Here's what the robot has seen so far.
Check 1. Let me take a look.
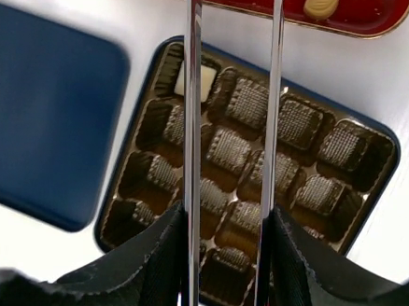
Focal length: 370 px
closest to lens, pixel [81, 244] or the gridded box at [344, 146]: the gridded box at [344, 146]
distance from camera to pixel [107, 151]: 34.5 cm
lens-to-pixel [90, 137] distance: 34.7 cm
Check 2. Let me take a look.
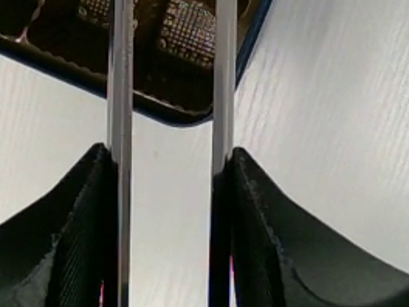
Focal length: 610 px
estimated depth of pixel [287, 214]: 10.1 cm
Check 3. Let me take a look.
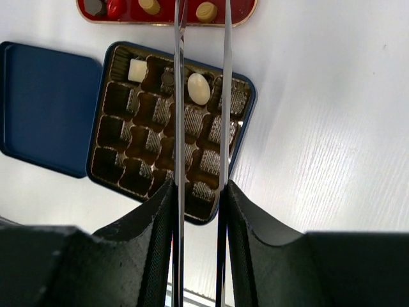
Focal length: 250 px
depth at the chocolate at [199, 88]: 30.4 cm
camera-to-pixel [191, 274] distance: 38.5 cm
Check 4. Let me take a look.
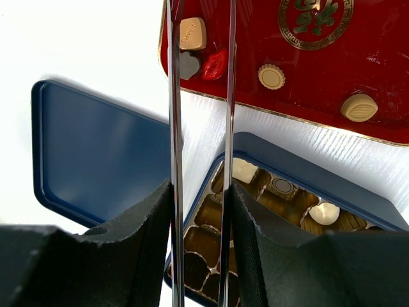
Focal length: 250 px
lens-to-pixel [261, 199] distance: 24.3 cm
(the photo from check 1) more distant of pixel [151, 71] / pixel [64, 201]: pixel [64, 201]
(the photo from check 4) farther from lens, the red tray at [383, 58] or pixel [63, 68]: pixel [63, 68]
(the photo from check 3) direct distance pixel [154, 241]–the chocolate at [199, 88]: 25.8 cm
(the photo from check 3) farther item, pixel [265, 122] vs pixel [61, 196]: pixel [61, 196]
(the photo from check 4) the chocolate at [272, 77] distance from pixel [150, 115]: 13.1 cm
